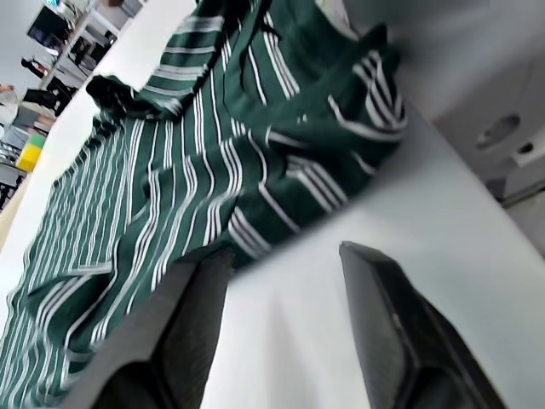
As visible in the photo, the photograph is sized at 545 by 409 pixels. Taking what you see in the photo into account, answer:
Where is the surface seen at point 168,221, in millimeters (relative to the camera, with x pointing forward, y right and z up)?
(175, -75, 0)

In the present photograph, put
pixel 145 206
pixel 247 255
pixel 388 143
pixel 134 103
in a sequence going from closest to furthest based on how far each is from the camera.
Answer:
pixel 388 143, pixel 247 255, pixel 145 206, pixel 134 103

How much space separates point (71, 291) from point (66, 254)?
133 mm

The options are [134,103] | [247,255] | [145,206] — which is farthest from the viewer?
[134,103]

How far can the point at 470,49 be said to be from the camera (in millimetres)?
125

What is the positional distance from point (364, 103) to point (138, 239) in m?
0.172

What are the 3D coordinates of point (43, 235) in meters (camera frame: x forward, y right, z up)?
(0.392, -0.361, -0.023)

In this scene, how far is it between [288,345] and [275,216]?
0.058 meters

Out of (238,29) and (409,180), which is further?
(238,29)

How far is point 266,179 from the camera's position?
129 mm

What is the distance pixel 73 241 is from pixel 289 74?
0.313 meters

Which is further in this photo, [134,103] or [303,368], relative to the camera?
[134,103]

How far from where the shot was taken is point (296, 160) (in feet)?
0.382

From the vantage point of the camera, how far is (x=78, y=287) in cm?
20.4

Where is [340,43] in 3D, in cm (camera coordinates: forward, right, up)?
(13.0, 3.1, 8.9)

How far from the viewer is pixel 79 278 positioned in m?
0.208

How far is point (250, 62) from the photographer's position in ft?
0.610

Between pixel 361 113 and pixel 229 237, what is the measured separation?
0.274ft

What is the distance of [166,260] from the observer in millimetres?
152

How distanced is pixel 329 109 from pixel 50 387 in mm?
261

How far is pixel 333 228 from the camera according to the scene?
0.421ft

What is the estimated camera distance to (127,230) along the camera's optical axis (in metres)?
0.204
